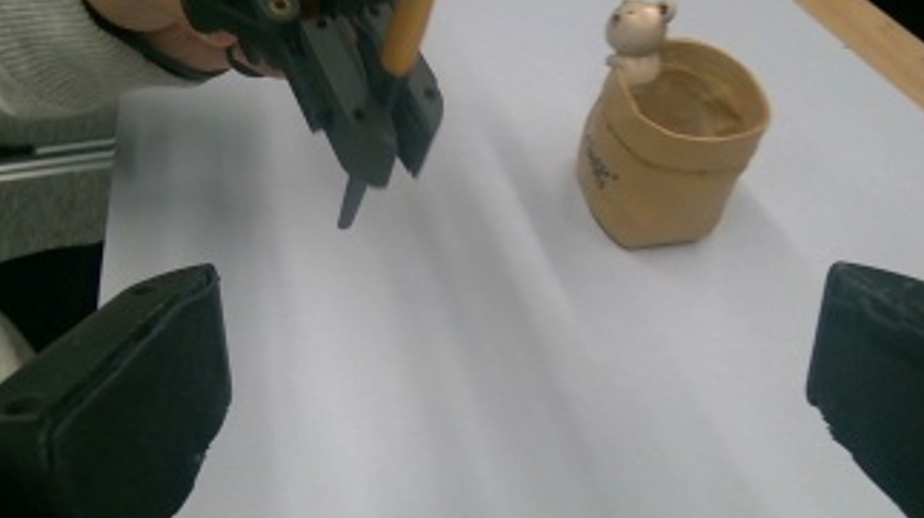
**Question:** In this picture, how far from the camera is the tan cup? No need to be exact.
**Answer:** 29 cm.

**Question:** the tan cup how wide
No need to be exact.
**Answer:** 7 cm.

**Question:** So how long's the tan cup? No need to be exact.
**Answer:** 10 cm.

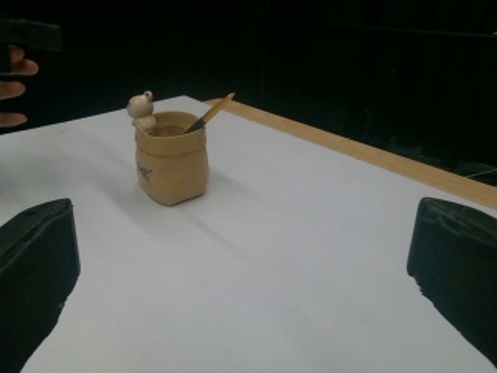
**Question:** In this picture, how far from the camera is the tan cup? No need to be exact.
**Answer:** 32 cm.

